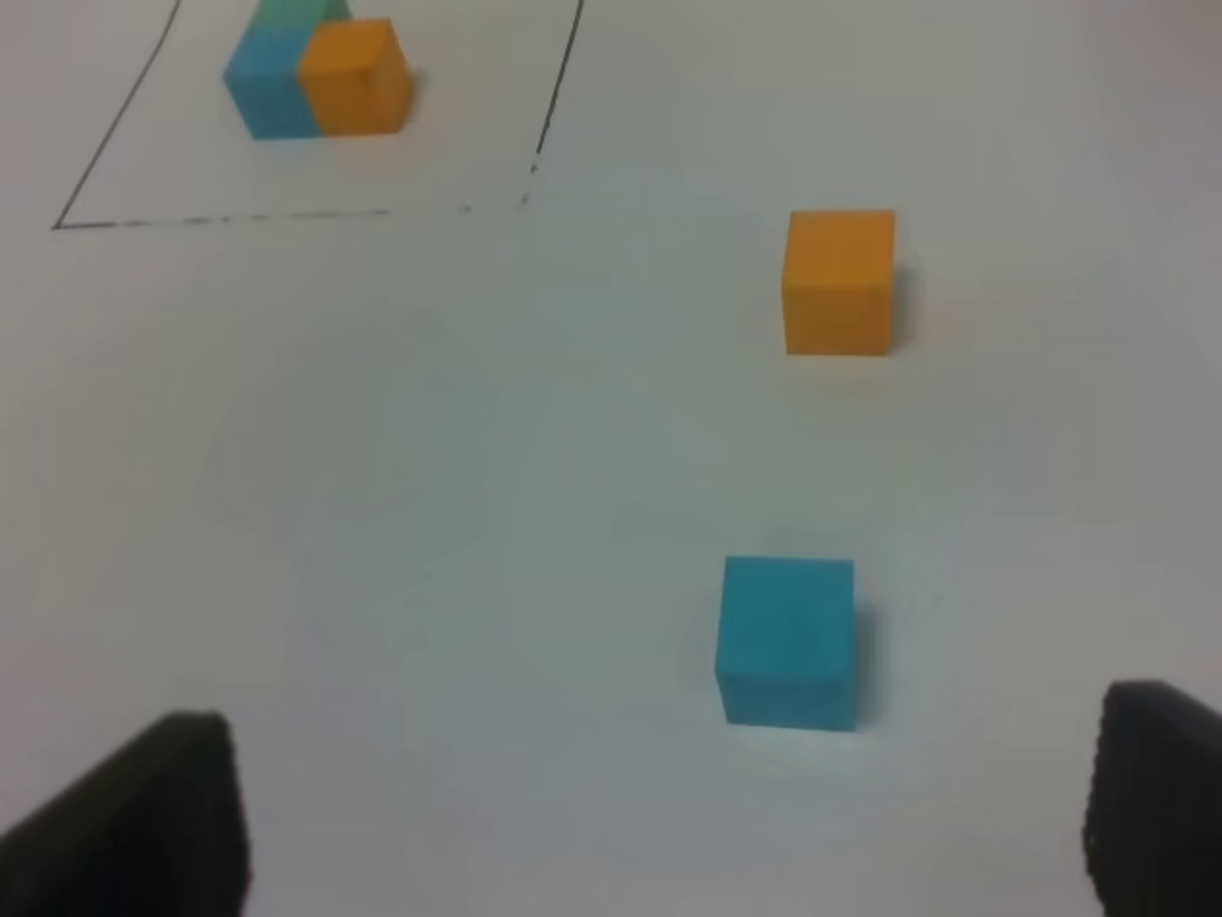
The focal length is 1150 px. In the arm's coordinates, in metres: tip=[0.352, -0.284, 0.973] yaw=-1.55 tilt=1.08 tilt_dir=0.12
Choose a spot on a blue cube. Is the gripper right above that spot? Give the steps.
Blue cube: pixel (787, 640)
Where the gripper would land: below the image
Offset right in the image ~ 0.014 m
Offset up in the image ~ 0.129 m
Image right, in the arm's axes = (cos(yaw), sin(yaw)) = (cos(-1.55), sin(-1.55)) = (0.021, -1.000)
Image up, in the arm's axes = (-sin(yaw), cos(yaw)) = (1.000, 0.021)
Move = offset right * image right + offset up * image up = 0.014 * (0.021, -1.000) + 0.129 * (1.000, 0.021) = (0.129, -0.011) m
New position = tip + move = (0.352, -0.284) + (0.129, -0.011) = (0.481, -0.295) m
Distance to move = sqrt(0.129**2 + (-0.011)**2) = 0.129 m
Lined up (within 0.02 m)? 0.129 >= 0.02, so no
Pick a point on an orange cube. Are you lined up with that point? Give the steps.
Orange cube: pixel (841, 279)
Where the gripper would land: below the image
Offset right in the image ~ 0.049 m
Offset up in the image ~ 0.275 m
Image right, in the arm's axes = (cos(yaw), sin(yaw)) = (cos(-1.55), sin(-1.55)) = (0.021, -1.000)
Image up, in the arm's axes = (-sin(yaw), cos(yaw)) = (1.000, 0.021)
Move = offset right * image right + offset up * image up = 0.049 * (0.021, -1.000) + 0.275 * (1.000, 0.021) = (0.276, -0.043) m
New position = tip + move = (0.352, -0.284) + (0.276, -0.043) = (0.628, -0.327) m
Distance to move = sqrt(0.276**2 + (-0.043)**2) = 0.279 m
Lined up (within 0.02 m)? 0.279 >= 0.02, so no
